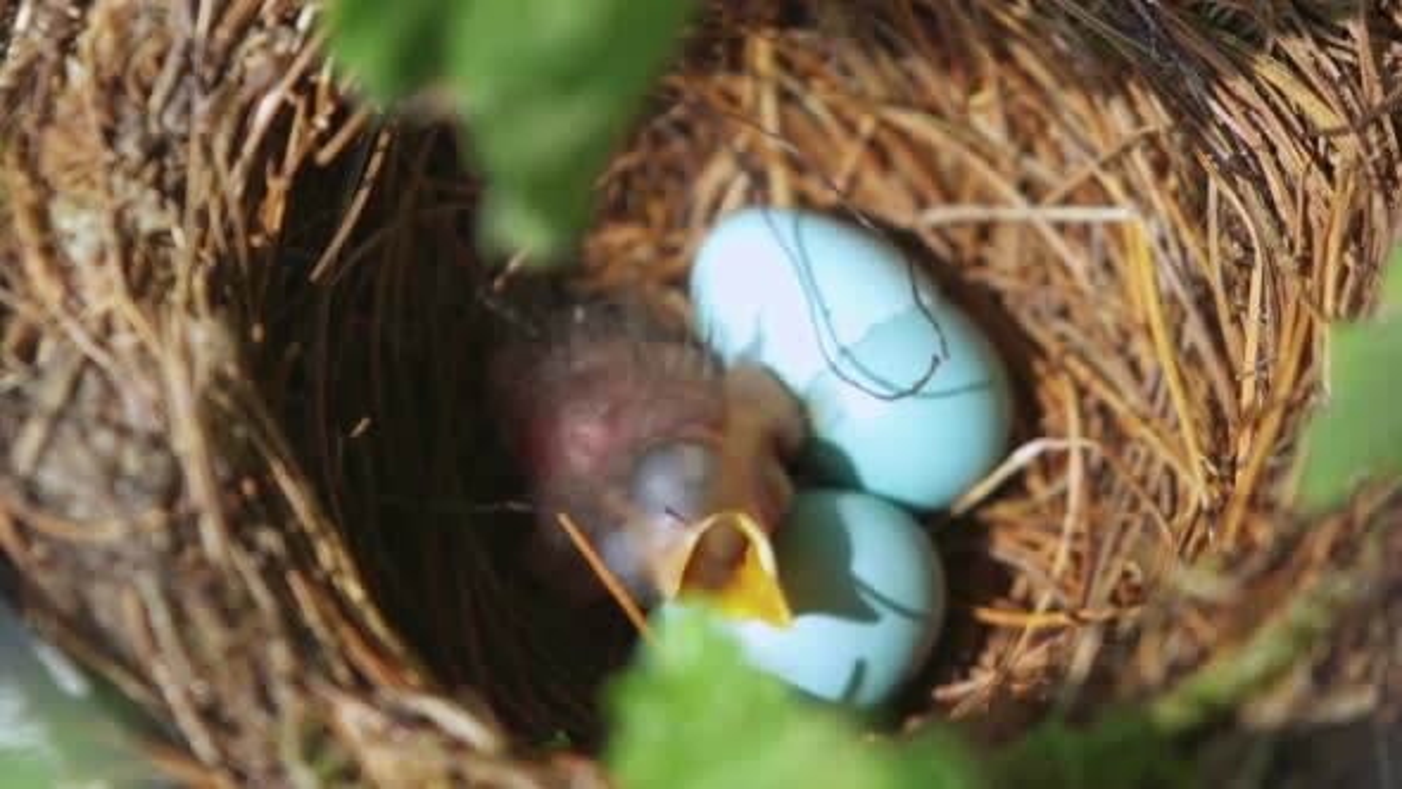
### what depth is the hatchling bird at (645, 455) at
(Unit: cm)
17.4 centimeters.

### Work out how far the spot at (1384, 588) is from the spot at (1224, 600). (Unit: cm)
0.9 centimeters.

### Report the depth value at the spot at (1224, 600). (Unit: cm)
14.0 centimeters.

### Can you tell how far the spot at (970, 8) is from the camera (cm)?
18.9 centimeters.

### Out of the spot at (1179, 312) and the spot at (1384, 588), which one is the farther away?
The spot at (1179, 312).

